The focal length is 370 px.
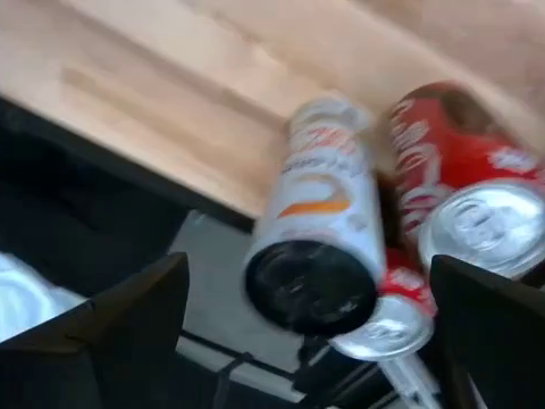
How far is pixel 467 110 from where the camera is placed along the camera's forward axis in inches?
7.69

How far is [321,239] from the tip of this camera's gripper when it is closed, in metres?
0.028

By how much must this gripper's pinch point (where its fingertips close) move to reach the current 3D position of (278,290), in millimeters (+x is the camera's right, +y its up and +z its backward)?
(-11, -17, -42)

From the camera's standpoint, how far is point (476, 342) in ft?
0.277

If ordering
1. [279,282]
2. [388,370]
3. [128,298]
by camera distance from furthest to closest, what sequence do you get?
[388,370], [279,282], [128,298]

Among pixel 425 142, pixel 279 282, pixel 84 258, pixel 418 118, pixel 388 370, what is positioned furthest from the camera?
pixel 84 258

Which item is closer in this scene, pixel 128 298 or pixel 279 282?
pixel 128 298

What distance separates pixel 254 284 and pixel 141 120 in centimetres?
20.2

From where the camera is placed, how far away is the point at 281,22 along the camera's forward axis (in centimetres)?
23.6

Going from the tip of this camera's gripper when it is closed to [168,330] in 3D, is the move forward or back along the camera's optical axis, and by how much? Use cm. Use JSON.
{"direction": "back", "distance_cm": 1.8}

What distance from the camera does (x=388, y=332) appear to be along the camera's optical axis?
201 millimetres

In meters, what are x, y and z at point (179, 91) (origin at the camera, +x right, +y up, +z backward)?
(-0.069, 0.084, -0.276)

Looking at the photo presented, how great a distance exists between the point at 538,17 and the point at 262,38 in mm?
166

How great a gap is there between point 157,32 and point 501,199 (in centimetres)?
23.4

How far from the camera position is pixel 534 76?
0.741ft

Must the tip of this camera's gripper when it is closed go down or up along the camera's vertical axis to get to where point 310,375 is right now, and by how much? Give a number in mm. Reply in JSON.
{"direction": "down", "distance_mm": 205}

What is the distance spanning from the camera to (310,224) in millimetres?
140

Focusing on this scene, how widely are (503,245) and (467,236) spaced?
0.055 feet

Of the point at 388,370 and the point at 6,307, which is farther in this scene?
the point at 6,307

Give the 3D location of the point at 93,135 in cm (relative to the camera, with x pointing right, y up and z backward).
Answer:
(-15.1, 5.8, -31.3)

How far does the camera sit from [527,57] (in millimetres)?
221

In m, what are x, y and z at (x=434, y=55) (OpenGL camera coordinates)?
(0.103, 0.095, -0.230)

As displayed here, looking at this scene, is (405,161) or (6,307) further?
(6,307)

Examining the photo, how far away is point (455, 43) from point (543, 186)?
122mm

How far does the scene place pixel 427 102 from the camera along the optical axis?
8.30 inches

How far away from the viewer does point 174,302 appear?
0.307ft

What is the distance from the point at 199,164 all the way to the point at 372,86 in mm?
151
